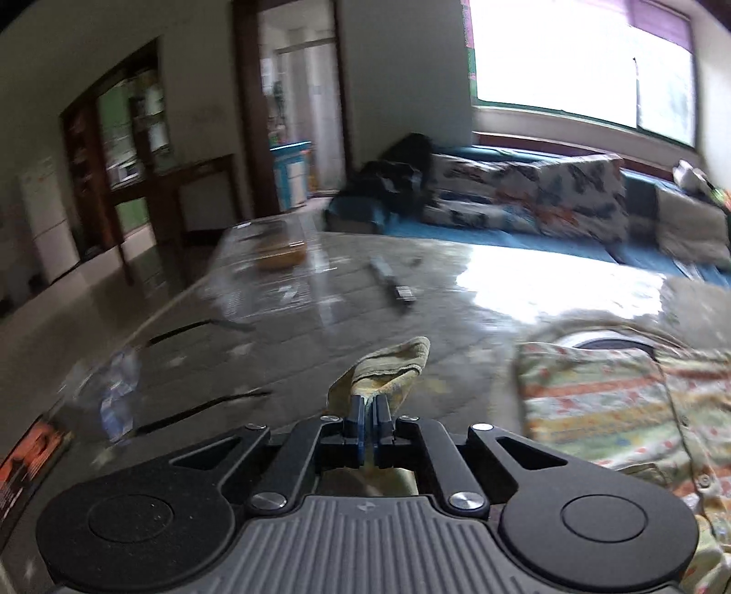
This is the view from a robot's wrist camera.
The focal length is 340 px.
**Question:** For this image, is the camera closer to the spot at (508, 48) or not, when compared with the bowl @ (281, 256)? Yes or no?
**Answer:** no

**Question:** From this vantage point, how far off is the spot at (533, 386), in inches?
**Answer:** 10.5

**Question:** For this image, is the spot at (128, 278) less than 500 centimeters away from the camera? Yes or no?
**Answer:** yes

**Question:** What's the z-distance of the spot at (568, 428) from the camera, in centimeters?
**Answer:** 22.4

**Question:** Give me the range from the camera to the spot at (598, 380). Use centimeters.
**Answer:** 26.2

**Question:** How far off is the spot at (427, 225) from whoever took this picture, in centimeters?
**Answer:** 160.8

